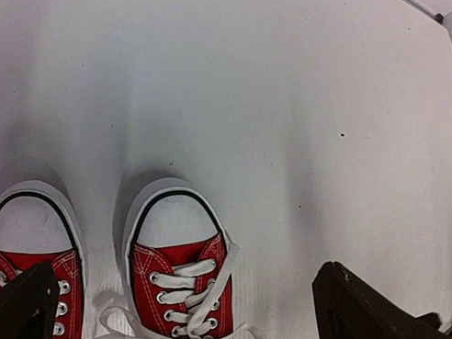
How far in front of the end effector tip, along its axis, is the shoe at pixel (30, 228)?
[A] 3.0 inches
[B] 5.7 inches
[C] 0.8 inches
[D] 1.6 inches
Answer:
A
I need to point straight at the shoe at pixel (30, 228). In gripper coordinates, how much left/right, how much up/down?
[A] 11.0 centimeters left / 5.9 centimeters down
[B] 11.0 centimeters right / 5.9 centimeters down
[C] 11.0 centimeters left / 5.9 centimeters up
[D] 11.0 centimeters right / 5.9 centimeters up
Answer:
A
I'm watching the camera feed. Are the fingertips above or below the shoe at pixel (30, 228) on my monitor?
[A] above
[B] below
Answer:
B
